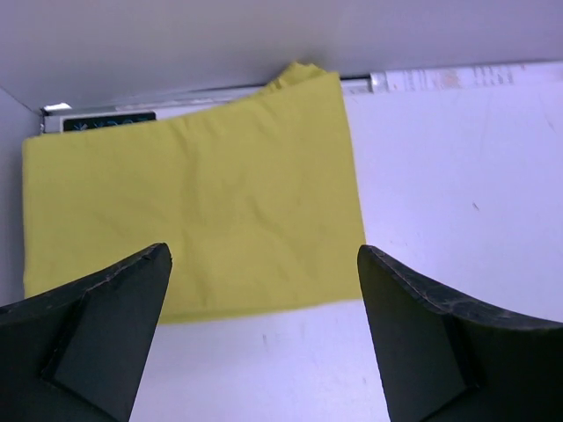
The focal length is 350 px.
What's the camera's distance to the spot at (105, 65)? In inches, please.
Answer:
14.9
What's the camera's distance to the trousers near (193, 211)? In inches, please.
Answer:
15.8
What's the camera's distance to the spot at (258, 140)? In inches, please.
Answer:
16.5
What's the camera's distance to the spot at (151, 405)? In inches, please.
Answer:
14.4
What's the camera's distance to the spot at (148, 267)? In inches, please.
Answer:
5.0
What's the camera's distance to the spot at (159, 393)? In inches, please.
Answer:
14.5
